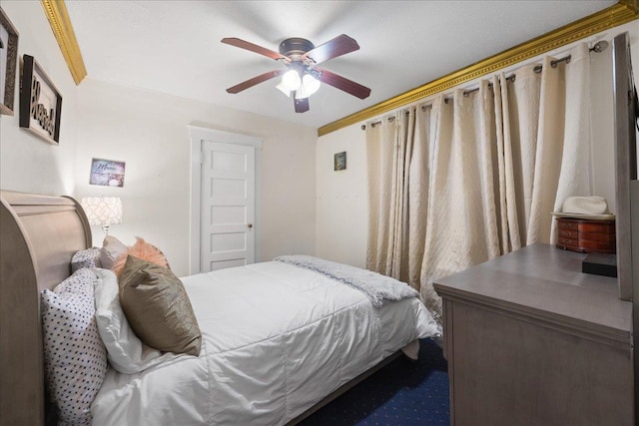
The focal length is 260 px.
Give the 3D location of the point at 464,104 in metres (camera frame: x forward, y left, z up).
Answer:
(2.35, -1.33, 1.00)

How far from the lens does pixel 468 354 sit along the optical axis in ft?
2.40

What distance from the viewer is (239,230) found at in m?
3.36

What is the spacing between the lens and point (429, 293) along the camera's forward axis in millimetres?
2527

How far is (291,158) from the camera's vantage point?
385 centimetres

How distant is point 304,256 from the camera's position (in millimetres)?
2822

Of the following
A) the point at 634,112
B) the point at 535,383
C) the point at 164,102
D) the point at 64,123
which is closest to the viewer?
the point at 535,383

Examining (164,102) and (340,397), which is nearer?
(340,397)

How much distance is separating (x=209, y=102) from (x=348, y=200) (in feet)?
7.12

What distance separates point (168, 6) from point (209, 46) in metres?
0.41

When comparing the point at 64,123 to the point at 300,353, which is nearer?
the point at 300,353

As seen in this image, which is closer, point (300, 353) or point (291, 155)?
point (300, 353)

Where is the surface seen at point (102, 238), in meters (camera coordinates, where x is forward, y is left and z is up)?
(2.55, 2.16, -0.26)

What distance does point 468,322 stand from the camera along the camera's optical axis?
74 centimetres

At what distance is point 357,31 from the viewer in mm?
1827

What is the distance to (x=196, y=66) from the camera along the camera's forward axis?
2.30 metres

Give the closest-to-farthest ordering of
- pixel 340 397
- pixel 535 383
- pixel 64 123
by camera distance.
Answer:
1. pixel 535 383
2. pixel 340 397
3. pixel 64 123

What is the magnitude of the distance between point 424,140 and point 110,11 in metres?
2.72

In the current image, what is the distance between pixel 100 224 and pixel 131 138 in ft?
3.30

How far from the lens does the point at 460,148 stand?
2326 mm

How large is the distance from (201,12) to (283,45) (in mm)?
550

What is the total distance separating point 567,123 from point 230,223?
3.33 metres

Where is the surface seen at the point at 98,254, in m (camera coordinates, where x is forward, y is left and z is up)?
(1.51, 1.30, -0.25)
